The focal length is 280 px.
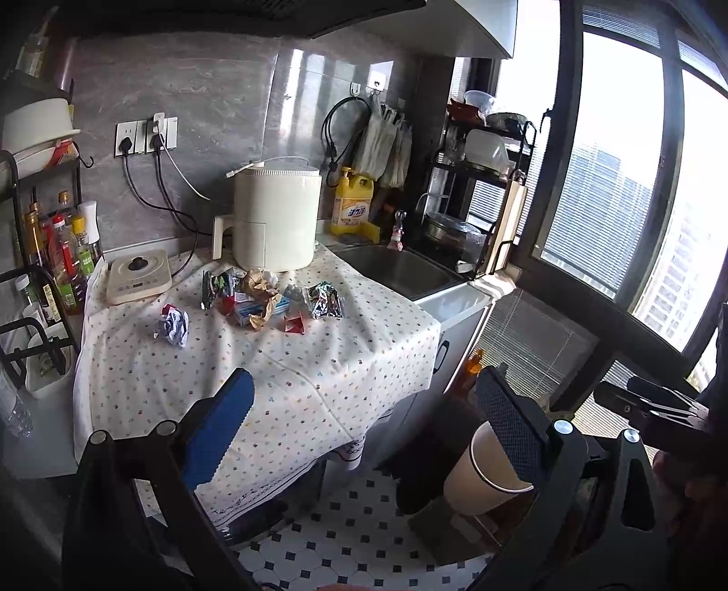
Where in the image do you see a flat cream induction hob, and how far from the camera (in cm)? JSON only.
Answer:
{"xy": [138, 275], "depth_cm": 50.2}

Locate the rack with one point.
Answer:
(26, 274)

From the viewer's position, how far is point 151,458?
0.052 metres

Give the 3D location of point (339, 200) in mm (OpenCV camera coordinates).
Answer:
(-83, -324, 914)

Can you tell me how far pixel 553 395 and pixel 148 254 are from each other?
1.480 m

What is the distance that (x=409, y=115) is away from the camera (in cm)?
94.5

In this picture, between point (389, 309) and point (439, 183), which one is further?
point (439, 183)

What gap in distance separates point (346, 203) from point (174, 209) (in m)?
0.560

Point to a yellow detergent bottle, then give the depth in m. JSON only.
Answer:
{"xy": [352, 202], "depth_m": 0.934}

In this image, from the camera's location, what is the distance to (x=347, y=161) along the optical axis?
907mm

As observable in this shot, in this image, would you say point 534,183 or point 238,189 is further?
point 534,183

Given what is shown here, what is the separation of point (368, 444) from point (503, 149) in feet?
3.351

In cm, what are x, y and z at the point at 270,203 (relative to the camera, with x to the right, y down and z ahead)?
(-20.6, -20.2, 57.0)

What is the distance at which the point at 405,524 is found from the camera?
89.8cm

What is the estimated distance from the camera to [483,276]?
0.890 meters

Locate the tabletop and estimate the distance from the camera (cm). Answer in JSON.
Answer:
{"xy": [283, 364], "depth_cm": 42.6}

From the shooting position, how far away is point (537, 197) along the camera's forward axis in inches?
31.25

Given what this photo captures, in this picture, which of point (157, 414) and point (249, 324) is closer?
point (157, 414)

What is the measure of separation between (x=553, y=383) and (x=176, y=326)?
1.216 m

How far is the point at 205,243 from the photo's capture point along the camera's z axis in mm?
724

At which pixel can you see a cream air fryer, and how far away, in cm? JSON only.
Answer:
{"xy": [273, 217], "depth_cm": 58.9}

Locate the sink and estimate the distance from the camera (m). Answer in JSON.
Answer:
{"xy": [400, 270], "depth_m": 0.998}

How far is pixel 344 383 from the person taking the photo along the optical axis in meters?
0.445
